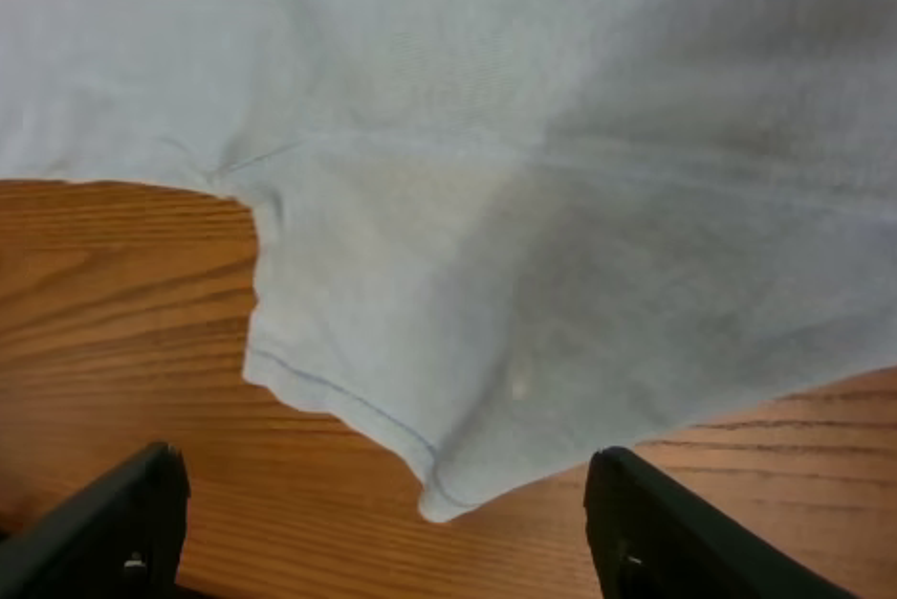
1. Is the robot's tool lined up with the sleeve seen at [546, 238], allowing 0.03 m of error? Answer in JSON.
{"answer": false}
2. How far forward until the jaws are level with the sleeve seen at [546, 238], in m? Answer in JSON.
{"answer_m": 0.093}
